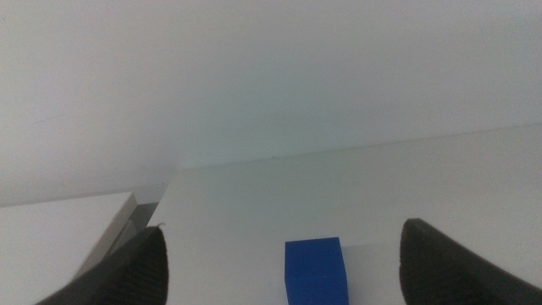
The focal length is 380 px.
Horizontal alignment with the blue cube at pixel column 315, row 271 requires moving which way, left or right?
right
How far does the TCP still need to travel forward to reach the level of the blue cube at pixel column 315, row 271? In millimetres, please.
157 mm
